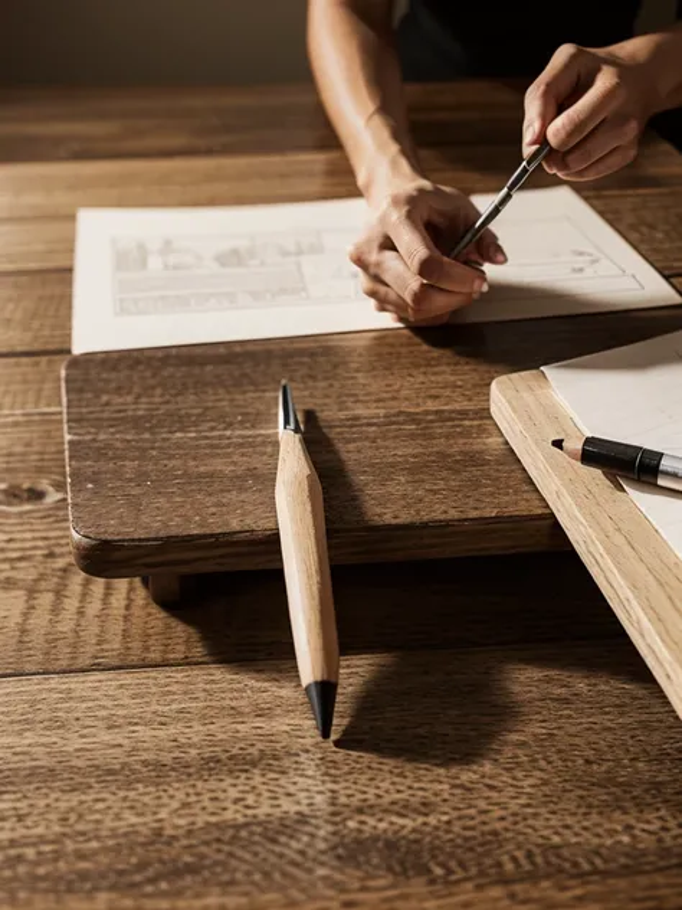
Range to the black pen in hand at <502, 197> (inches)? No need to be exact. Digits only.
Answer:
44
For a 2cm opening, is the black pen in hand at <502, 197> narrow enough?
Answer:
Yep.
